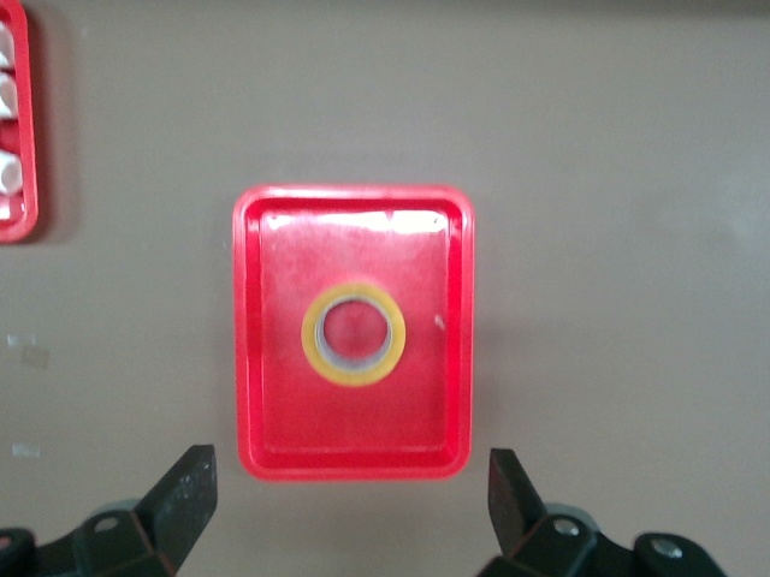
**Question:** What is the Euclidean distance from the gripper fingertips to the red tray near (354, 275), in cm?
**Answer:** 38.6cm.

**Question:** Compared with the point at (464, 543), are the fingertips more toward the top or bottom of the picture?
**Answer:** Top.

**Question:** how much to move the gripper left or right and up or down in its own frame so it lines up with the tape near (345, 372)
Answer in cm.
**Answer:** Left 3.1cm; down 6.6cm.

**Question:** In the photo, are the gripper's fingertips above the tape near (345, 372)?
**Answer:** No.

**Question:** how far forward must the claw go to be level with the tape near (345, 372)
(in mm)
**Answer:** 331mm.

